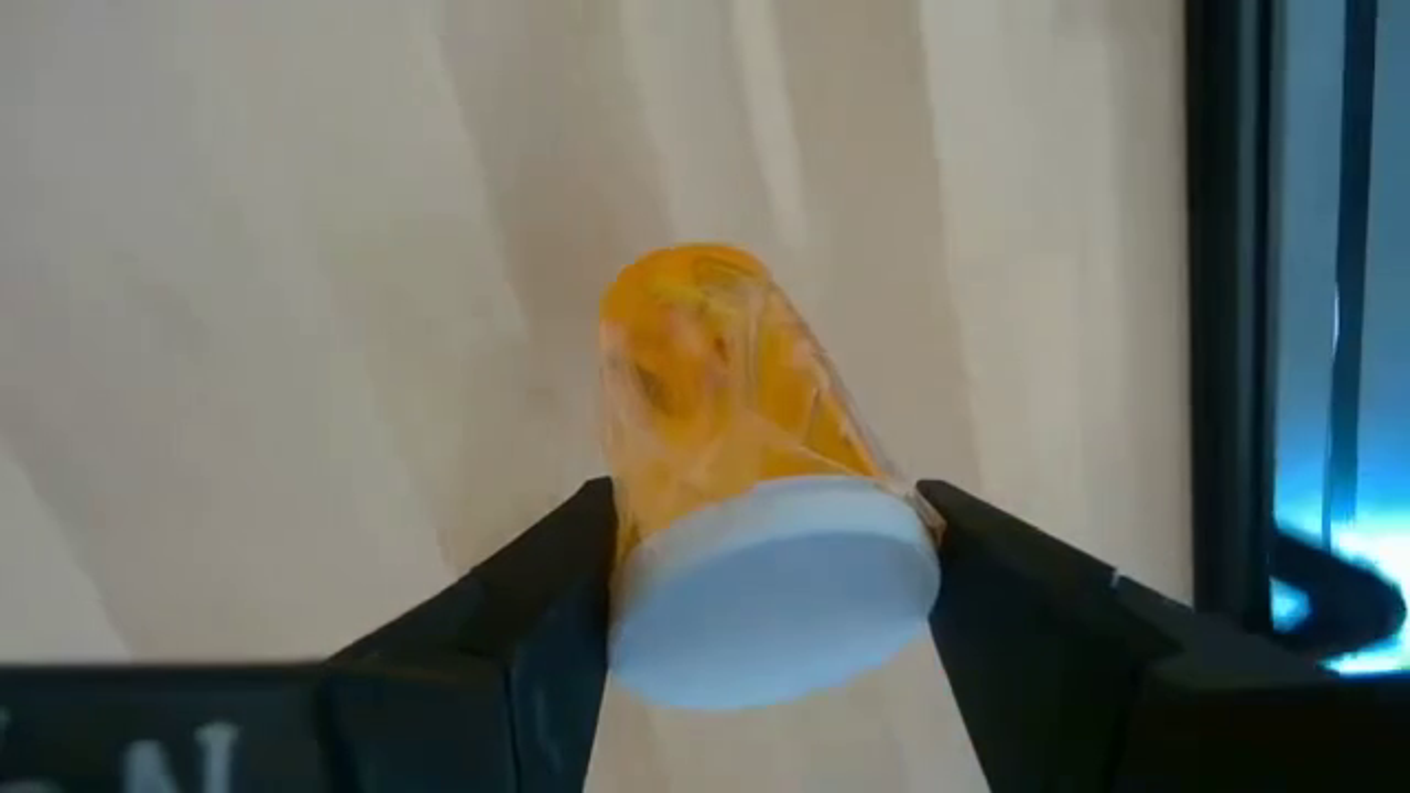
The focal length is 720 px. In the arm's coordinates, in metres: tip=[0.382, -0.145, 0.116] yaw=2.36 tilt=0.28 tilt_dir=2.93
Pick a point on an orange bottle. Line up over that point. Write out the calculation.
Orange bottle: pixel (739, 452)
Going straight down, the gripper lands at: (774, 512)
Error right in the picture ≈ -0.011 m
Error up in the picture ≈ 0.015 m
Picture right, in the arm's axes = (cos(yaw), sin(yaw)) = (cos(2.36), sin(2.36)) = (-0.710, 0.704)
Picture up, in the arm's axes = (-sin(yaw), cos(yaw)) = (-0.704, -0.710)
Move = error right * picture right + error up * picture up = -0.011 * (-0.710, 0.704) + 0.015 * (-0.704, -0.710) = (-0.003, -0.018) m
Target = tip + move = (0.382, -0.145) + (-0.003, -0.018) = (0.379, -0.163) m
Length of the move = sqrt((-0.003)^2 + (-0.018)^2) = 0.018 m
Lined up to begin with (within 0.02 m)? 0.018 < 0.02, so yes
